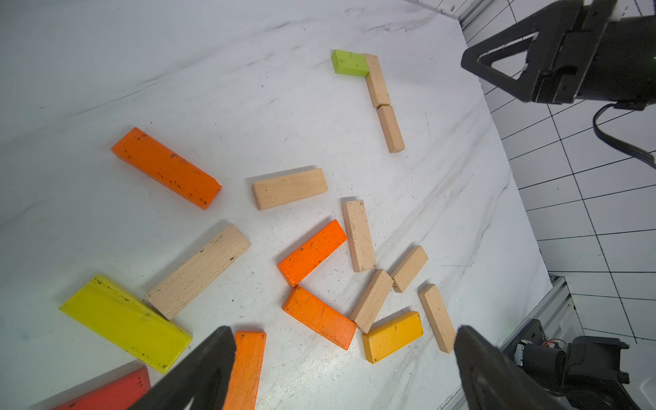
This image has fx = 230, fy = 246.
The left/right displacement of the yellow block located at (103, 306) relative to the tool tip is 18 cm left.
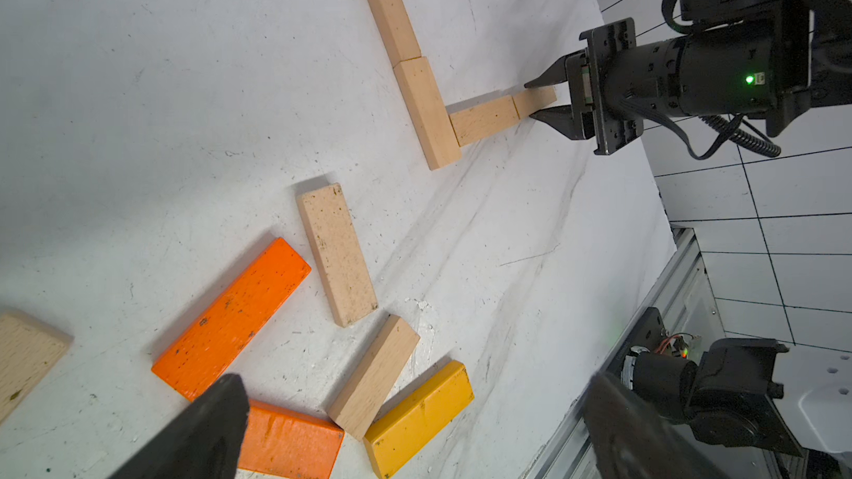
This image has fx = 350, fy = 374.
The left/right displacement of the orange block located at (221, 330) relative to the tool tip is 10 cm left.
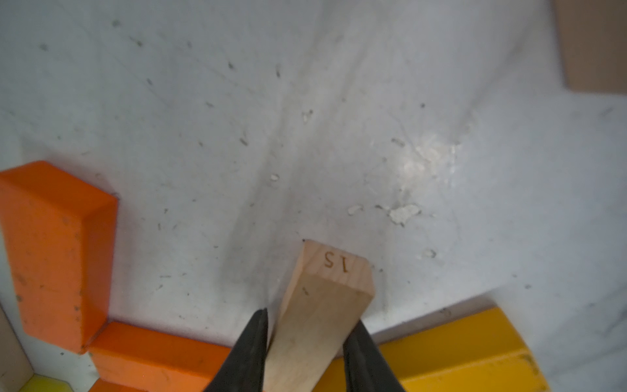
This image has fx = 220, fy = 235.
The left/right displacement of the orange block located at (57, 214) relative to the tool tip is 8 cm left.
